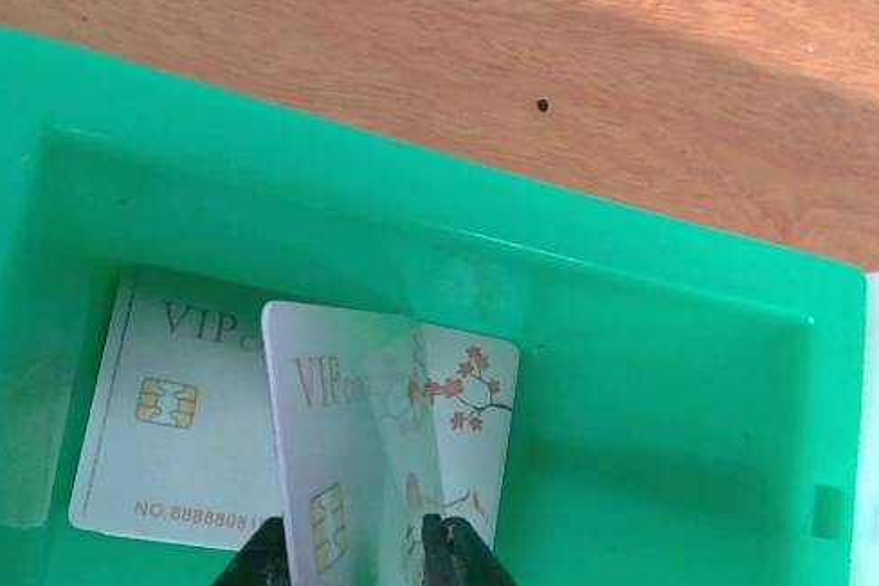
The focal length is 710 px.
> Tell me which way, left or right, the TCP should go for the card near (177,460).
left
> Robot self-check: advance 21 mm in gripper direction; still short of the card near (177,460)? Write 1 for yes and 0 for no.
1
